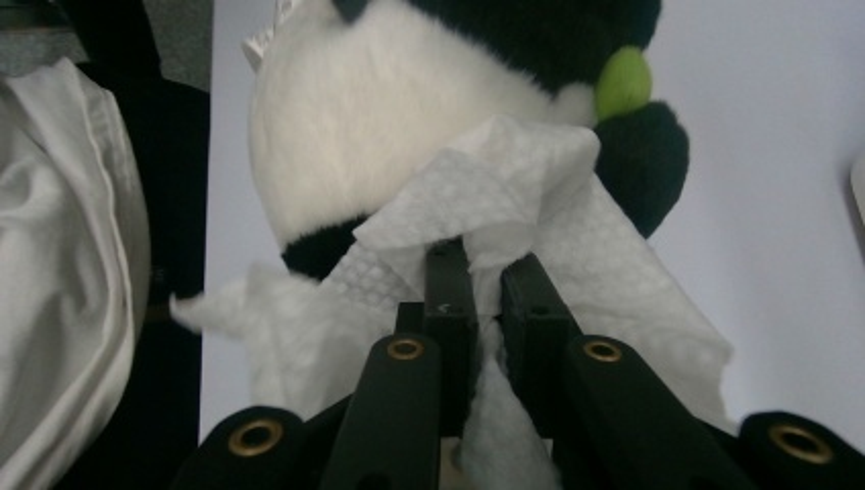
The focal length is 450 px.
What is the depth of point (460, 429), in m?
0.07
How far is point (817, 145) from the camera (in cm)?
28.4
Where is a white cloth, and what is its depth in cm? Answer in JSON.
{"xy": [74, 219], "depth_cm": 25.2}
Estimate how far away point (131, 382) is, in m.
0.28
